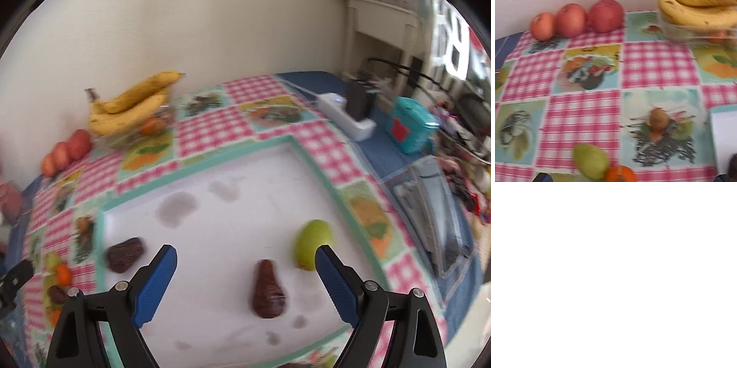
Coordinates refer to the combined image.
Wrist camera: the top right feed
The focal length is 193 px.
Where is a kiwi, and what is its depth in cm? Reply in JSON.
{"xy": [658, 118], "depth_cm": 23.8}
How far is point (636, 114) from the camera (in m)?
0.267
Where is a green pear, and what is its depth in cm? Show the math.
Location: (590, 162)
Endpoints: (582, 175), (597, 146)
Size in pixels = √((597 - 582)² + (175 - 146)²) = 33 px
Actual size ≈ 3.7 cm
Distance = focal length × actual size / size in pixels = 193 × 3.7 / 33 = 21.6 cm
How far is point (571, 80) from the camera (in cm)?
31.0
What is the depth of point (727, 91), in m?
0.265
